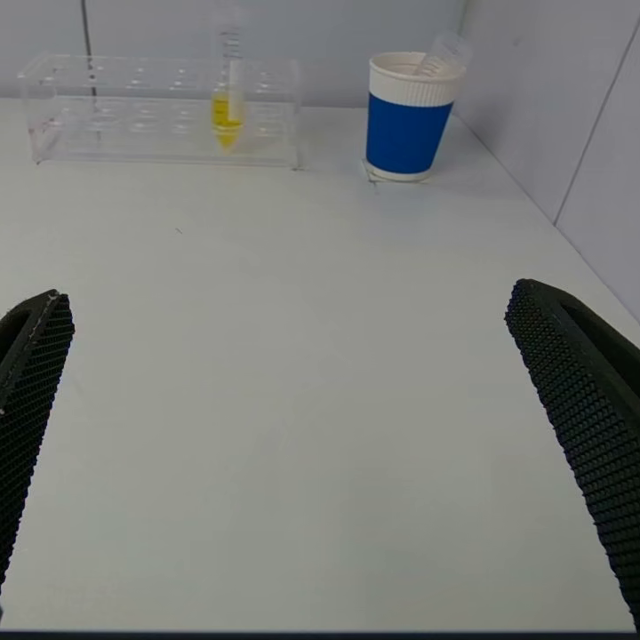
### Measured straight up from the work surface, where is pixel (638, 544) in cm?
13.9 cm

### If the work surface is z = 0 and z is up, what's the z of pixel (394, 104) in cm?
6.7 cm

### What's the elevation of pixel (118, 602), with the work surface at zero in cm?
0.0 cm

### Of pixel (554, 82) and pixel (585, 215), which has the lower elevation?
pixel (585, 215)

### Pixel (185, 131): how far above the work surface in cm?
2.2 cm

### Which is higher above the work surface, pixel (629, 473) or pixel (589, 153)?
pixel (629, 473)

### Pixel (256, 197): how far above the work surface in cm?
0.0 cm

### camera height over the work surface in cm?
21.4 cm

